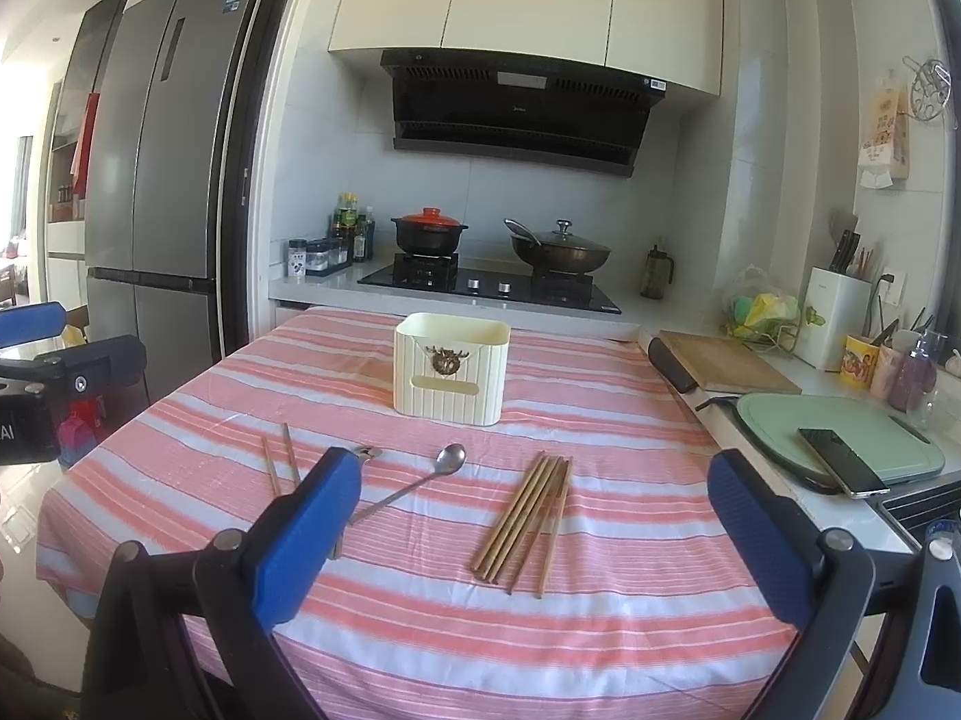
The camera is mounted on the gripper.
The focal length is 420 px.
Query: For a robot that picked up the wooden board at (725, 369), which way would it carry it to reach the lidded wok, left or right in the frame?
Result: left
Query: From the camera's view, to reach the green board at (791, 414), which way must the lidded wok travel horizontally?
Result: right
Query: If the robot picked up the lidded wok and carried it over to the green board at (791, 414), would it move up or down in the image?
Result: down
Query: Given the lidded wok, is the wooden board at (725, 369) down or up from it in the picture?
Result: down
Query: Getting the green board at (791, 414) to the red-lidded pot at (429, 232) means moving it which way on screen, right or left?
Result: left
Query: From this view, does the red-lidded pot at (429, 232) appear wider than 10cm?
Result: Yes.
